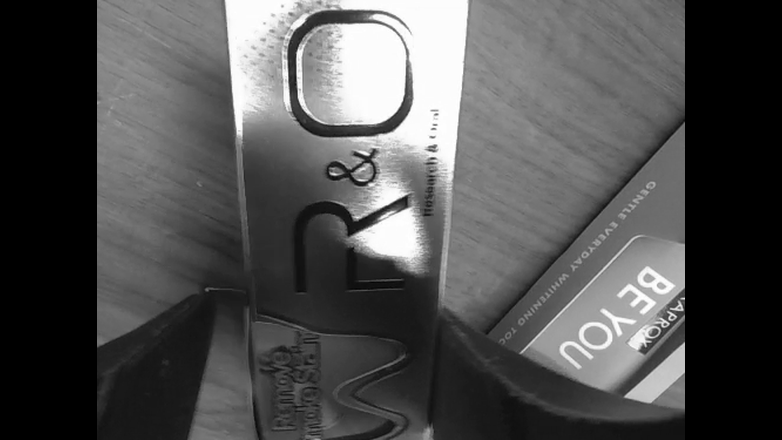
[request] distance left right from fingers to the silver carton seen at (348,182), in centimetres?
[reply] right 1.0 centimeters
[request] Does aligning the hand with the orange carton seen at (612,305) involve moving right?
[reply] yes
